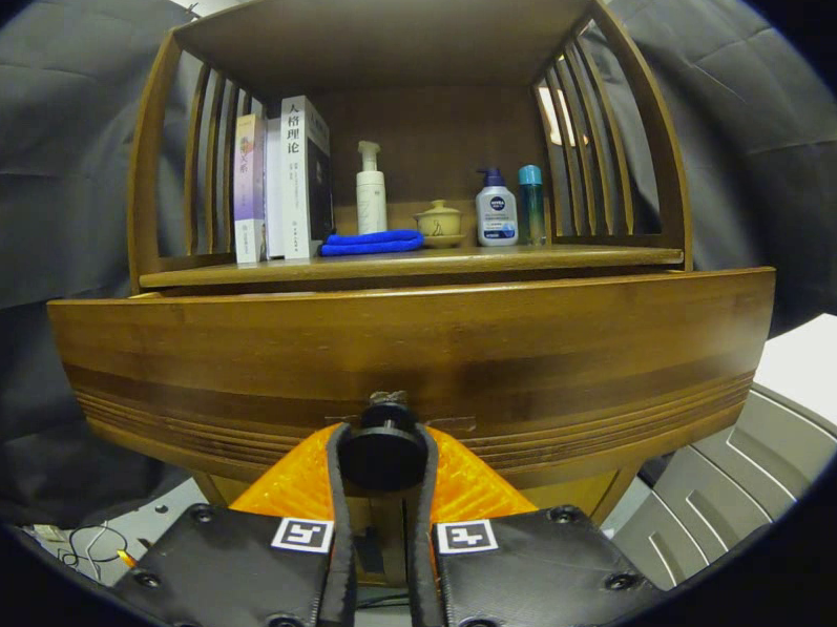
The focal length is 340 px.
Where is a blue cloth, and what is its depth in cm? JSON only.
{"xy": [413, 238], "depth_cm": 45.9}
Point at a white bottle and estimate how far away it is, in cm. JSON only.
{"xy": [497, 214], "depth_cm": 49.8}
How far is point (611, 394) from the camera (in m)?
0.154
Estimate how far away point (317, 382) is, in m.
0.166
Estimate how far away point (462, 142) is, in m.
0.565
